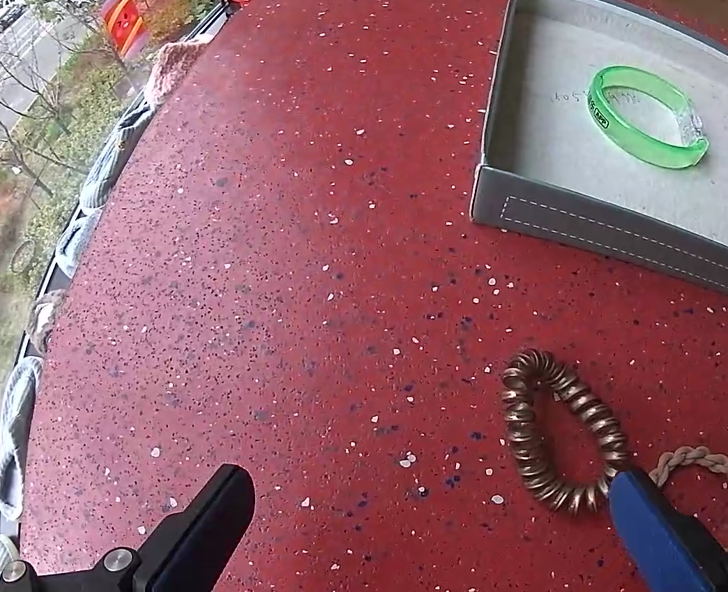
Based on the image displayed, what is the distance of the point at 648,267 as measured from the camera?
0.522 feet

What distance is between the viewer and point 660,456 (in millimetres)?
127

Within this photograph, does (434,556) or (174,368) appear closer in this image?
(434,556)

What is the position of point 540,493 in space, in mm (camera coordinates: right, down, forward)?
(57, 65, 122)

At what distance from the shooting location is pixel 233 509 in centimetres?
9.2

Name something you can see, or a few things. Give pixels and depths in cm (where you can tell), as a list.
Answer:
- bronze spiral hair tie [558, 429]
- grey tray [670, 234]: 13.3 cm
- green bangle [647, 116]
- round red speckled table [302, 257]: 17.7 cm
- braided tie [704, 459]

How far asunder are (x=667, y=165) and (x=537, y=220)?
98mm

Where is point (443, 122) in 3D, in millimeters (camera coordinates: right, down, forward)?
(38, -89, 205)

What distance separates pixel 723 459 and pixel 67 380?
0.284m

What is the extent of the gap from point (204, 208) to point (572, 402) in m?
0.179

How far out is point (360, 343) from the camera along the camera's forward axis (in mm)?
159

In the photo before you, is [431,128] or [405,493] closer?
[405,493]

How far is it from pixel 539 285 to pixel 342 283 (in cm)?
7.9

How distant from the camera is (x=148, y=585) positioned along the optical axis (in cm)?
5.9

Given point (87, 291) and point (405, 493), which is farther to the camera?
point (87, 291)

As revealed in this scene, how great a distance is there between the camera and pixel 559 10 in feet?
0.782

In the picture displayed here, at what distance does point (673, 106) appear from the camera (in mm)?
197

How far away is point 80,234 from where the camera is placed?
2.119ft
